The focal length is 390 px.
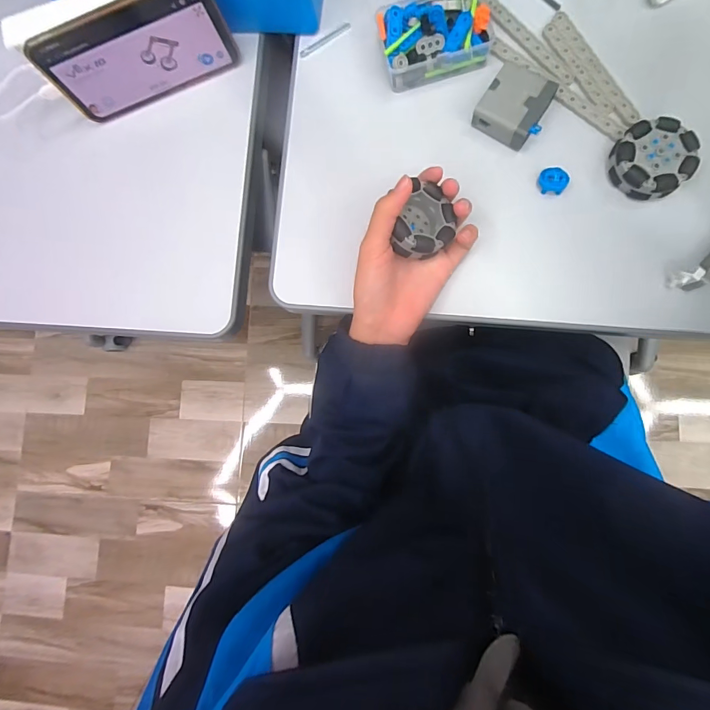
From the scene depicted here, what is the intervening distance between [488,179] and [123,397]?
1059 mm

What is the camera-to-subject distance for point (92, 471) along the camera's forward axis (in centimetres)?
103.2

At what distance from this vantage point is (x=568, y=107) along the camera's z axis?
327mm

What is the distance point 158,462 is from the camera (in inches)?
39.93

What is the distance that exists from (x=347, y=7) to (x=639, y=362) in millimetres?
823

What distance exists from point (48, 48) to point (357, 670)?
1.596 ft

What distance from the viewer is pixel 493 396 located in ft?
1.373

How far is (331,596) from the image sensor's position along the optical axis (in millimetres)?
224

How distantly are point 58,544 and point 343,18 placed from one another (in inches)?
54.04

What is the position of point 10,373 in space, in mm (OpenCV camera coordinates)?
(-904, 46, 1086)

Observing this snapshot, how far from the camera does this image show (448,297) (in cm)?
34.5

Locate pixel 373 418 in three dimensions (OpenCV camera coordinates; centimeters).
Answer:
(1.8, 5.3, 33.3)

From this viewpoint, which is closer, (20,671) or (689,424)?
(689,424)

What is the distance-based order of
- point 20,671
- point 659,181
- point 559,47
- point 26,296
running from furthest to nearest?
point 20,671 → point 26,296 → point 559,47 → point 659,181

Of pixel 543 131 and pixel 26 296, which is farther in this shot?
pixel 26 296

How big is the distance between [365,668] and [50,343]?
4.079ft

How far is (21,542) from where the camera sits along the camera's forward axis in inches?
41.57

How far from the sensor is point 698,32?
31.7 cm

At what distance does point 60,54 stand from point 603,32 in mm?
474

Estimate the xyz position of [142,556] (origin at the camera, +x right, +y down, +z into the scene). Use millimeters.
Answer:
(-513, 490, 1002)

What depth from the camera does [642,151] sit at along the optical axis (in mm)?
299

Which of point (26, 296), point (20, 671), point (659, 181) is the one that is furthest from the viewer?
point (20, 671)
